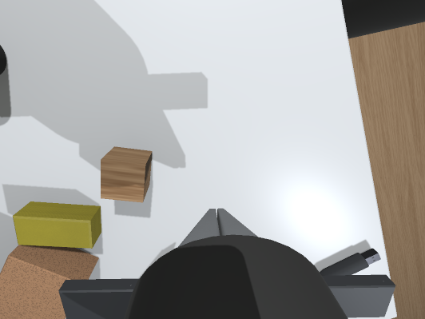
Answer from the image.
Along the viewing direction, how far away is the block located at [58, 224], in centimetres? 15.6
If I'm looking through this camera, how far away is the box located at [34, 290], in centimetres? 16.4
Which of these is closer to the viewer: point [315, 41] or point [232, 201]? point [315, 41]
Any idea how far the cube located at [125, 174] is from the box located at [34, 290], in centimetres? 11.7
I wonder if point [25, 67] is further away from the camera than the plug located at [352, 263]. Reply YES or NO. NO
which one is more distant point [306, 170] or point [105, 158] point [306, 170]
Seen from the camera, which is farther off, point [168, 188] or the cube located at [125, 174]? point [168, 188]
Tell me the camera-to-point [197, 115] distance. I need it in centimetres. 16.0
